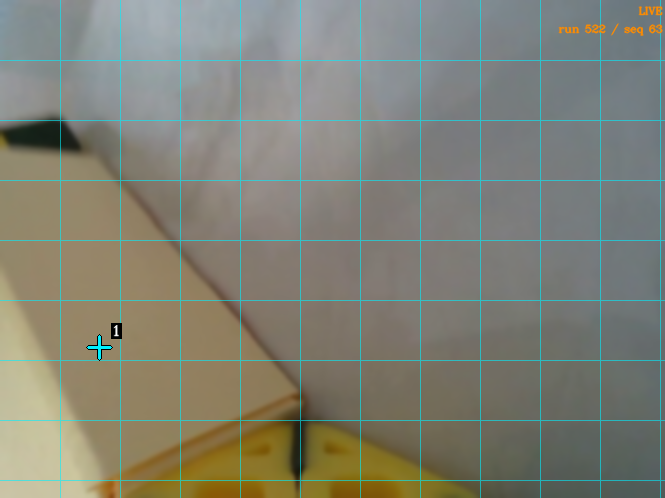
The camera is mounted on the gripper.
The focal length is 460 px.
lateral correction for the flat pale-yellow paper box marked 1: 1.5 inches to the left
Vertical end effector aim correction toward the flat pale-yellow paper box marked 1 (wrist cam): up
